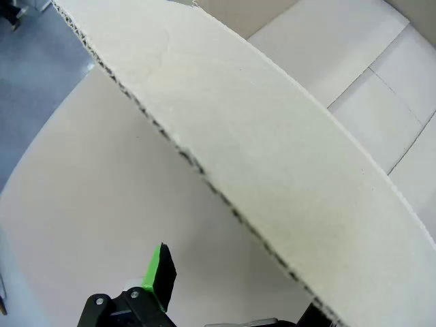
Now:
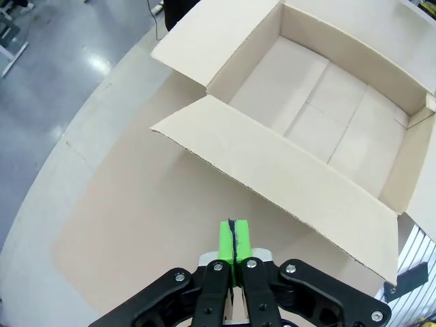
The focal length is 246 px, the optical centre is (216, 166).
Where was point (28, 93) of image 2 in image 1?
[63, 28]
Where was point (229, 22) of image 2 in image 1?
out of view
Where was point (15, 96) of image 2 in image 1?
[50, 30]
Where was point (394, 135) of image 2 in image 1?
out of view
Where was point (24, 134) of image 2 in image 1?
[51, 69]
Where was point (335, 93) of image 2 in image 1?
[414, 69]
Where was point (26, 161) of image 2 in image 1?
[47, 95]
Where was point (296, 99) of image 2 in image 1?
[355, 59]
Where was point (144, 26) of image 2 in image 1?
out of view
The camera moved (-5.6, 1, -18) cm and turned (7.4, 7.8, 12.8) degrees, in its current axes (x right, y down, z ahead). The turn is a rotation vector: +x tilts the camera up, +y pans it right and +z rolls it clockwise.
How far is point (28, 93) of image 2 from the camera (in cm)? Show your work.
Match in image 1: (63, 28)
Lens distortion: too large to triangulate
Depth ≈ 174.7 cm
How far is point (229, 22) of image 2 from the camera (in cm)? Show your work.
Match in image 1: out of view, so can't triangulate
Depth ≈ 37.8 cm
